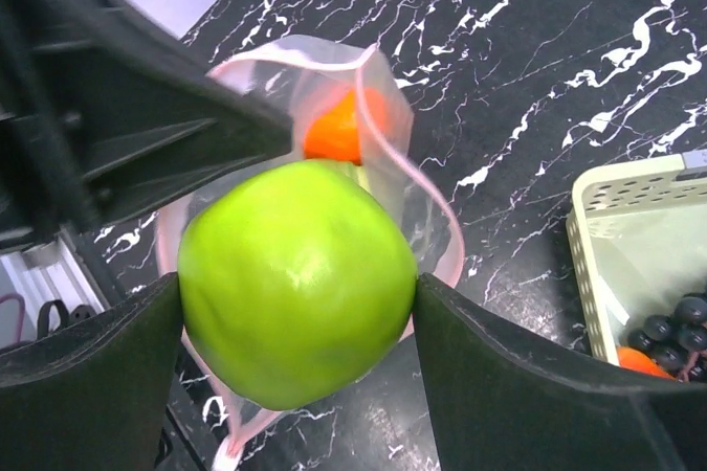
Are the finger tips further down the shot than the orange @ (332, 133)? Yes.
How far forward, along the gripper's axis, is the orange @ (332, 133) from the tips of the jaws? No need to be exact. 19 centimeters in the pointing direction.
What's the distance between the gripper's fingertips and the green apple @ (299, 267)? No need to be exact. Around 3 centimeters, I'd say.
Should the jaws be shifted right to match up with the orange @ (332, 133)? Yes
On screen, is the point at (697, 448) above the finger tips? No.
